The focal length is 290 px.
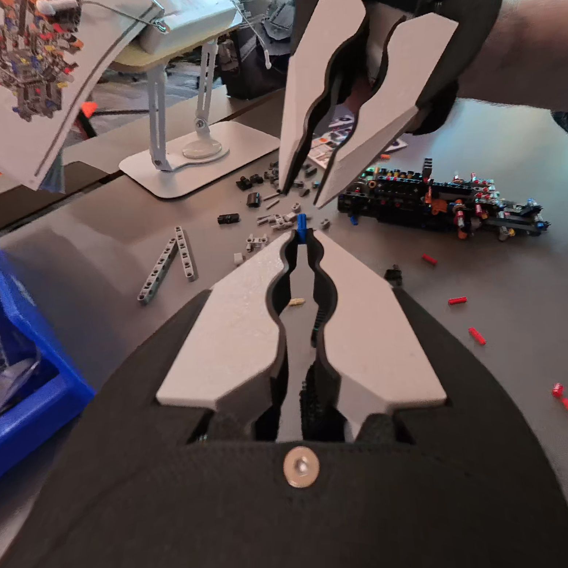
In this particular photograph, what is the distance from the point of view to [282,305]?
109 mm

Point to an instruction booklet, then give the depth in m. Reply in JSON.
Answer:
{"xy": [29, 25], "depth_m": 0.227}

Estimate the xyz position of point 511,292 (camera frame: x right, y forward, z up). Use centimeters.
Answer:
(20.9, 25.6, -0.7)

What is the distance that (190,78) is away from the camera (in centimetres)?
328.2

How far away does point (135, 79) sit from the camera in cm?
349.5

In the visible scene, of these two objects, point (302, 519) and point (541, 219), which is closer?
point (302, 519)

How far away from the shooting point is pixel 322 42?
0.133 metres

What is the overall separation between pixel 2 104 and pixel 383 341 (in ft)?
1.118

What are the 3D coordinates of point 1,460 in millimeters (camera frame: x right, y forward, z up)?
(-153, 181, -95)

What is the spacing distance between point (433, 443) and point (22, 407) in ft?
0.718

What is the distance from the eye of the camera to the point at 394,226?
327mm

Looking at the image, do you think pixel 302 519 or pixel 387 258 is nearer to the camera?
pixel 302 519

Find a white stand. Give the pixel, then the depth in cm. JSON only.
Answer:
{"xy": [199, 158], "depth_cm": 45.5}

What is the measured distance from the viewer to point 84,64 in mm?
241

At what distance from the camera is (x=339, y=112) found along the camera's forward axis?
1.793 ft

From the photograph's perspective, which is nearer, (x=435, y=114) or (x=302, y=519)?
(x=302, y=519)

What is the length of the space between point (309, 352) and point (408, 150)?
1.231ft

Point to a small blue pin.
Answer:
[301, 224]

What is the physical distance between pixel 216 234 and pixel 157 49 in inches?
7.53

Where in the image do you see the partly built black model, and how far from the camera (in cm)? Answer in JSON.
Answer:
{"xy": [442, 204], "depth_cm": 31.4}

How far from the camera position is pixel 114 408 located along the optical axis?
67mm
